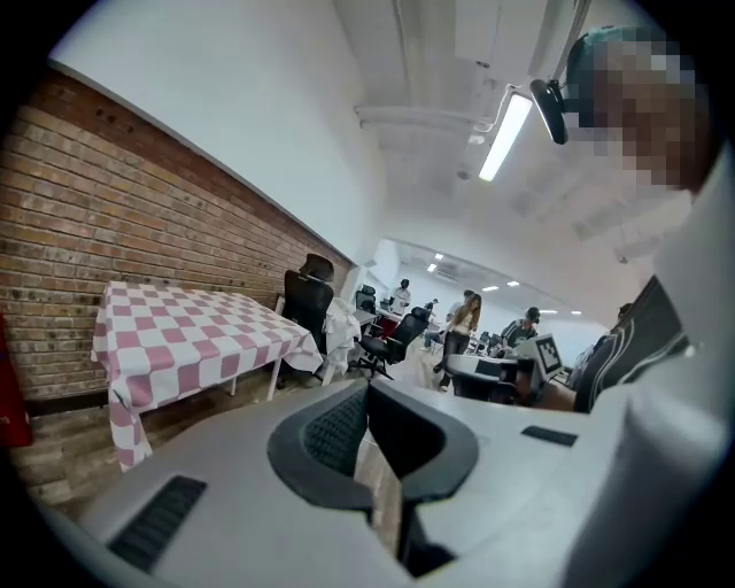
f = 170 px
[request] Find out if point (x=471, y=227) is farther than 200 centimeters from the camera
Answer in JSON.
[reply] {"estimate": true}
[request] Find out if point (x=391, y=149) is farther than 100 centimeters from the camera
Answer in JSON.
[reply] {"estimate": true}
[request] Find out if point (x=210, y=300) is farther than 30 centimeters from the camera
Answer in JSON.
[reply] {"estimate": true}
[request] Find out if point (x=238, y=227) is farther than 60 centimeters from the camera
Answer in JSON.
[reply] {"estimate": true}
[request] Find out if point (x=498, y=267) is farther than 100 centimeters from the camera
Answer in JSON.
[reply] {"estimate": true}
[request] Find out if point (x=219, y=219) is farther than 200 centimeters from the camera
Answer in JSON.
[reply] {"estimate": false}
